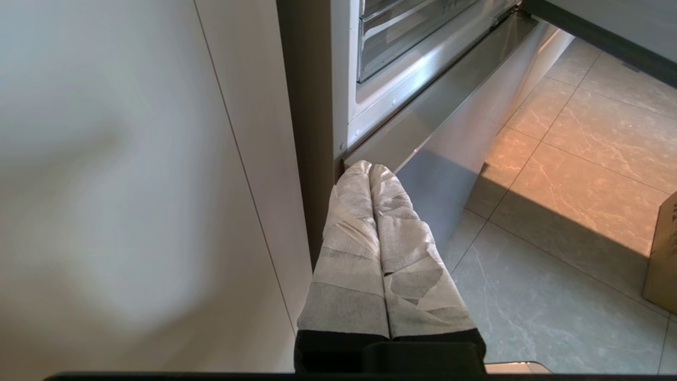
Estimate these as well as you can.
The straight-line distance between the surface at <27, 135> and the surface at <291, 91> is 21.6 cm.
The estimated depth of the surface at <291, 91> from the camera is 33.4 cm.
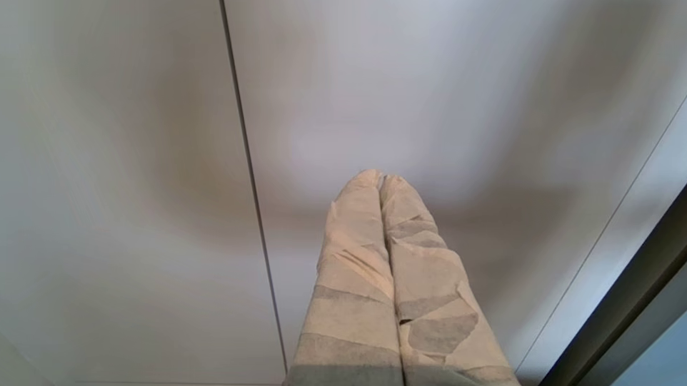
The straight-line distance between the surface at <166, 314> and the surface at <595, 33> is 71.5 cm.
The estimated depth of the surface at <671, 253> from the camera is 63.8 cm.
